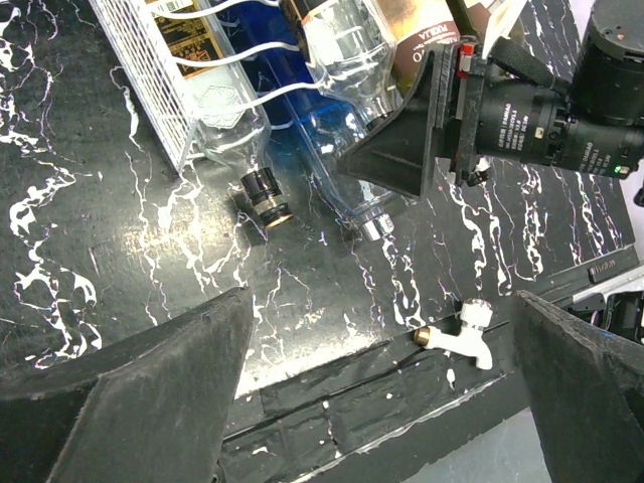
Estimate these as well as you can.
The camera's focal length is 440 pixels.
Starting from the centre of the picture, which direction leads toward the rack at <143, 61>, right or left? left
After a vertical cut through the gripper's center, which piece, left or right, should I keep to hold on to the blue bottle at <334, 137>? left
